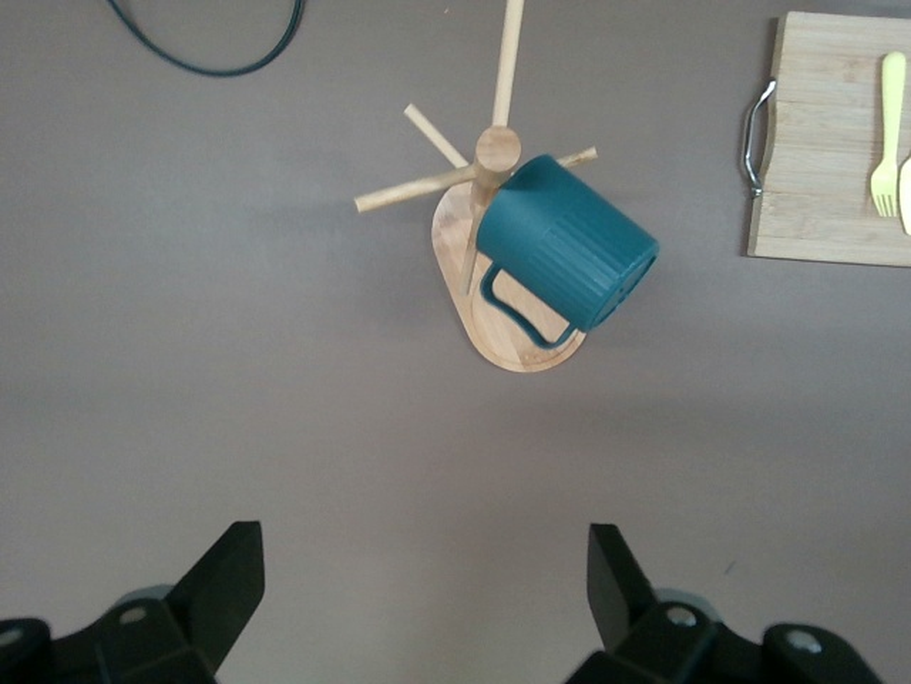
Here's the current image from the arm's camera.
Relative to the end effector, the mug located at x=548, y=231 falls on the right.
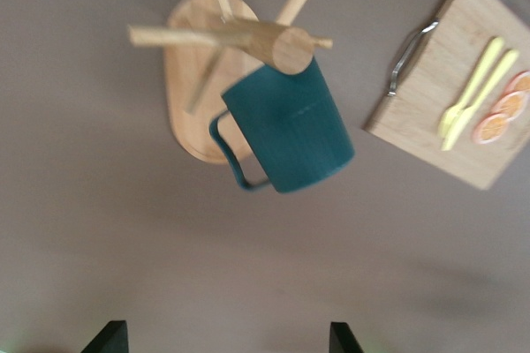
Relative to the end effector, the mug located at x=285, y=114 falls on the right.
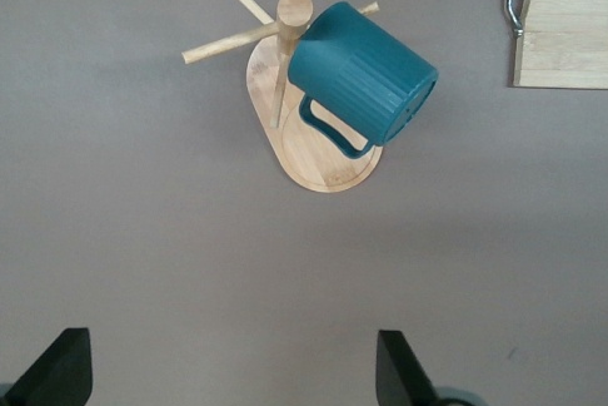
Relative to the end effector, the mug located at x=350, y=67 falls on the right.
